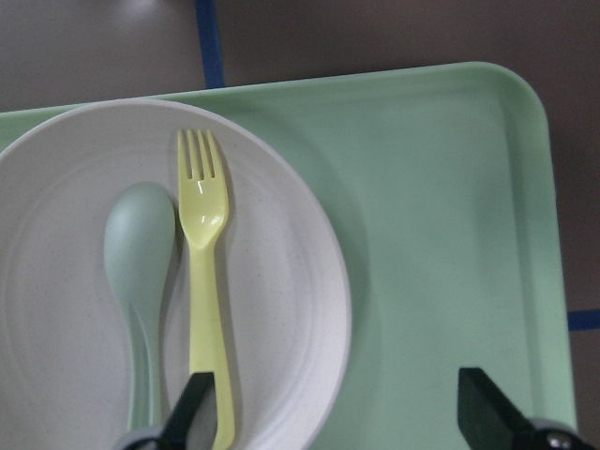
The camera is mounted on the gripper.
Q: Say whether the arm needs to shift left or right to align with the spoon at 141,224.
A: left
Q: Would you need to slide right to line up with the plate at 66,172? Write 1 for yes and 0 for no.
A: 0
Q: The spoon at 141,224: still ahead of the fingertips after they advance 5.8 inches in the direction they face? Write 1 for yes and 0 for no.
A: 0
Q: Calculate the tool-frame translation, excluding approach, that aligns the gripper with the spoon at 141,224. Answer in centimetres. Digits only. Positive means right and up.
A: [-9.2, 5.3]
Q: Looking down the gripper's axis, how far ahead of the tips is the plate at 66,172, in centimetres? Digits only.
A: 6.7
